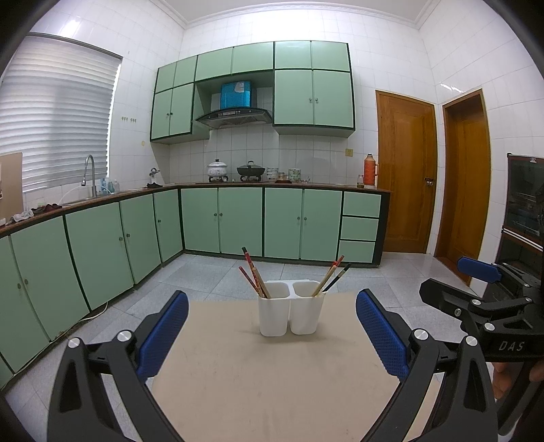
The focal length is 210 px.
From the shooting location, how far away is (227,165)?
96.20 inches

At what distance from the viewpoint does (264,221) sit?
2.00 metres

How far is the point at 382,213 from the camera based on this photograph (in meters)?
1.76

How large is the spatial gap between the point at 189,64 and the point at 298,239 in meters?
2.39

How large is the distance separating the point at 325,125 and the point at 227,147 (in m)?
1.23

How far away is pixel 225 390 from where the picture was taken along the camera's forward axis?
0.991 ft

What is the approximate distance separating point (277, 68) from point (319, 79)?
43.8 cm

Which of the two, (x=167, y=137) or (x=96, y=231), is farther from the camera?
(x=167, y=137)

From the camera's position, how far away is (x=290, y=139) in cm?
223.8

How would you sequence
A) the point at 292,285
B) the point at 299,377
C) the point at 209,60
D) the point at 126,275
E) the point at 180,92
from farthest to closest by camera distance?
the point at 180,92, the point at 209,60, the point at 126,275, the point at 292,285, the point at 299,377

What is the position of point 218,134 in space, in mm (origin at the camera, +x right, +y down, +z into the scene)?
(-659, -1210, 2362)

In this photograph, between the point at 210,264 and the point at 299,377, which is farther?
the point at 210,264

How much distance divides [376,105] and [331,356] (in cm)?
259.5

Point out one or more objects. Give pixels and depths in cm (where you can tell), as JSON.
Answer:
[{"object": "white two-cup utensil holder", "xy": [291, 311], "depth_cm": 45.2}, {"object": "sink tap", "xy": [93, 173]}, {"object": "dark cabinet", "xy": [524, 218]}, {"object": "beige table", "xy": [272, 381], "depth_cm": 33.1}]

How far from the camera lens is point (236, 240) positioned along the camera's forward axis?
2107mm

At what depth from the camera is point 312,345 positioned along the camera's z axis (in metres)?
0.43

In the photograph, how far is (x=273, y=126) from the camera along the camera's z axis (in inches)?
72.52

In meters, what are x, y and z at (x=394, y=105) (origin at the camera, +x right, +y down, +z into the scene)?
(1.490, -1.527, 1.866)
